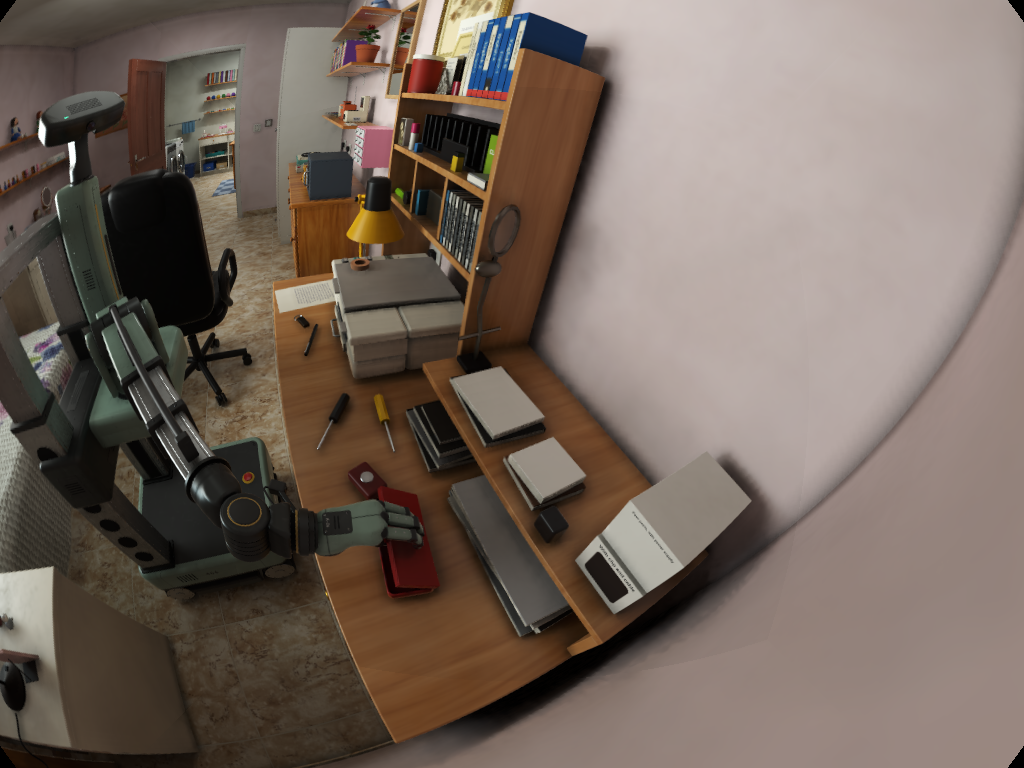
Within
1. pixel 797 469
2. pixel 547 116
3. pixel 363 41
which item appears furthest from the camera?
pixel 363 41

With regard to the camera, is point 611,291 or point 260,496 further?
point 260,496

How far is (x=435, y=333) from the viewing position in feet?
2.77

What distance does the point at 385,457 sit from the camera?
2.294 ft

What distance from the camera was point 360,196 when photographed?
40.41 inches

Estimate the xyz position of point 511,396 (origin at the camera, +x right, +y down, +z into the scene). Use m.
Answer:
(-0.001, 0.023, 0.698)

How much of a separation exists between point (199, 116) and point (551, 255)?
8.49 m

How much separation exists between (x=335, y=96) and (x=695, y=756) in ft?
12.16

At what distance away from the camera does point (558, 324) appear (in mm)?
789

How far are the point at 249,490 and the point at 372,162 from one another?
146.8cm

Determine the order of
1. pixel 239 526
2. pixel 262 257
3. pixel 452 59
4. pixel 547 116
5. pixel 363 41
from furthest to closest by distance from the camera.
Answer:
1. pixel 262 257
2. pixel 363 41
3. pixel 452 59
4. pixel 547 116
5. pixel 239 526

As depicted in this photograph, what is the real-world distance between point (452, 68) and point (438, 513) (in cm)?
95.0

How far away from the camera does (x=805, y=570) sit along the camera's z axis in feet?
0.73

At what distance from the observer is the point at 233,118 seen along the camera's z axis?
4.61 meters

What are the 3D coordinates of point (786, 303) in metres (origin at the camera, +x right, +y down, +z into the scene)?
(0.349, -0.102, 0.386)

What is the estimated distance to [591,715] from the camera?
10.45 inches

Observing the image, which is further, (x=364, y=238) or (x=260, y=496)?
(x=260, y=496)

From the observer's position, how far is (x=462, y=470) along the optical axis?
720 mm

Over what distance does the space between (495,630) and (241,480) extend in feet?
3.44

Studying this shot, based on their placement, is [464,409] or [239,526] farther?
[464,409]

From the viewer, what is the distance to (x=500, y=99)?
0.50 m

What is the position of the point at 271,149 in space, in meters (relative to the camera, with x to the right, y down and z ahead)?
(-2.635, -2.569, 2.990)

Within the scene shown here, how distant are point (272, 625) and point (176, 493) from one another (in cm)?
56.1
